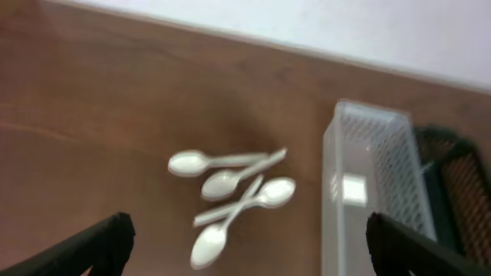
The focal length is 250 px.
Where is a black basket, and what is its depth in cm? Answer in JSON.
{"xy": [456, 175], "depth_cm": 42.7}
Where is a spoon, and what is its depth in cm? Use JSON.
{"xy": [189, 162], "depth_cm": 41.5}
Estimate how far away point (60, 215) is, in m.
0.359
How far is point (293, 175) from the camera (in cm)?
43.8
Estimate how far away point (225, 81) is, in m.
0.525
